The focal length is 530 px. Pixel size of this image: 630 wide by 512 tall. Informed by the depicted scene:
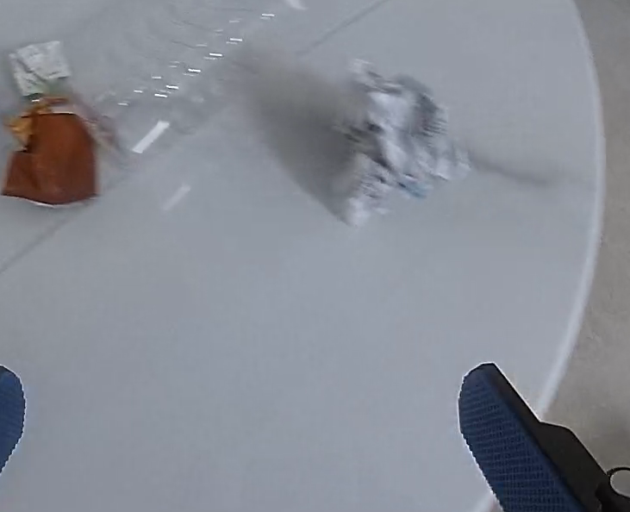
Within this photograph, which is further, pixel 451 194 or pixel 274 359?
pixel 451 194

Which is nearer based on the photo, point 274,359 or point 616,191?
point 274,359

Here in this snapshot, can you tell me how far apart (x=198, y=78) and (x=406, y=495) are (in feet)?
0.677

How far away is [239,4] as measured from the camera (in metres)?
0.240

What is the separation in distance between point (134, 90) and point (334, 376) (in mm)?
155

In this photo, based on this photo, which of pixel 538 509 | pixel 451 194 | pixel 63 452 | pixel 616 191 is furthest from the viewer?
pixel 616 191

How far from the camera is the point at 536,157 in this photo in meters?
0.276

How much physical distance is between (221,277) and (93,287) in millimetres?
62

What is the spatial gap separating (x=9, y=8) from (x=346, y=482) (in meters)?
0.389

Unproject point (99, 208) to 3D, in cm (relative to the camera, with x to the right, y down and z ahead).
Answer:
(-10.9, -2.4, 25.6)

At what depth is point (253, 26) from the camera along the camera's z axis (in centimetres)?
24.0

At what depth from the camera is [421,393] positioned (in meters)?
0.224

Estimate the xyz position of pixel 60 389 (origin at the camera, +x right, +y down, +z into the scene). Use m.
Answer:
(-0.113, 0.062, 0.217)

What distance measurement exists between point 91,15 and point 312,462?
312mm

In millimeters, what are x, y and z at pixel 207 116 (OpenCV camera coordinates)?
(-58, -76, 280)

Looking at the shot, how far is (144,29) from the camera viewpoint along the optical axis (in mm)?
234

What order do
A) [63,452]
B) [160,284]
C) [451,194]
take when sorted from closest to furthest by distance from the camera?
[63,452] < [160,284] < [451,194]

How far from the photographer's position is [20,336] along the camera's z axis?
0.741ft

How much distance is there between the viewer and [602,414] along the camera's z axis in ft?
3.106

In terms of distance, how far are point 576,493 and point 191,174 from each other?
0.234m

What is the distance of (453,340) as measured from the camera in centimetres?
23.4

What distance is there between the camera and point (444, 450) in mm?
214
